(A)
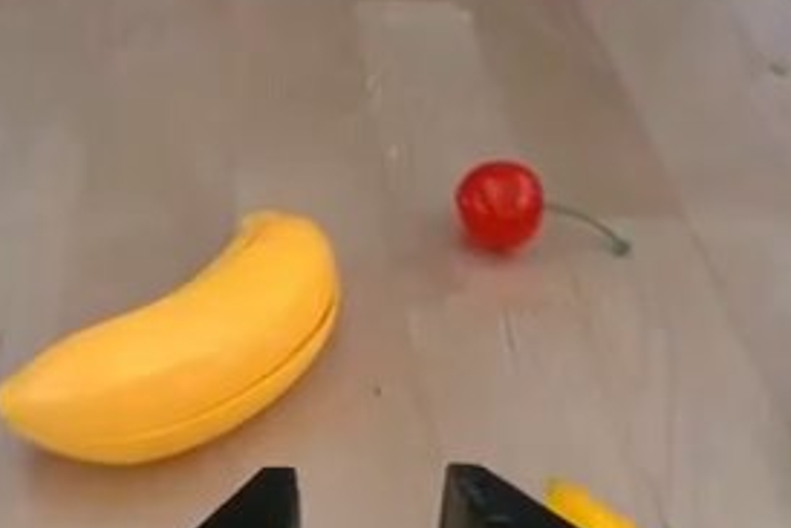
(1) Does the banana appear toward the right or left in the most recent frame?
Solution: Left.
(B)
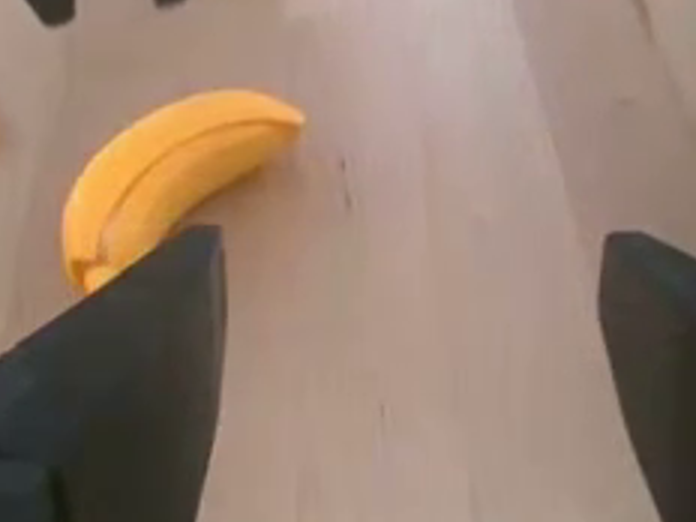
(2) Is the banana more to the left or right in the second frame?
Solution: Left.
